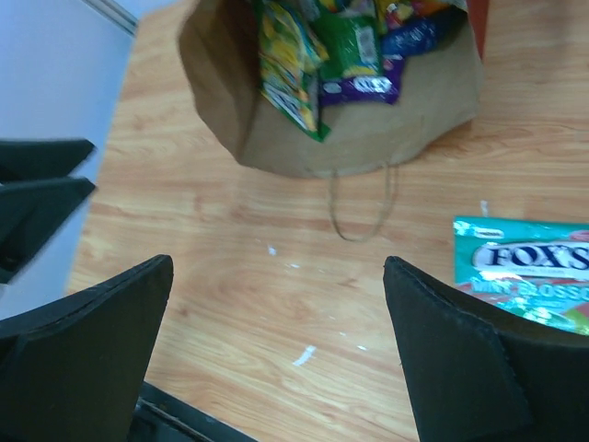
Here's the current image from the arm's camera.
An instruction says 'move ___ from the purple packet seen at (x=383, y=89) to reach the teal packet seen at (x=526, y=267)' in the camera's view. Which word would make it wrong, left or right? Format: JSON
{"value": "left"}

Facing the camera, which way do I nudge the purple packet seen at (x=383, y=89) so it gets nearer the teal packet seen at (x=526, y=267), my left or right? Format: JSON
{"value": "left"}

Which has less clearance from the photo's top edge, the purple packet seen at (x=383, y=89) or the teal packet seen at (x=526, y=267)? Format: JSON
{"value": "the purple packet"}

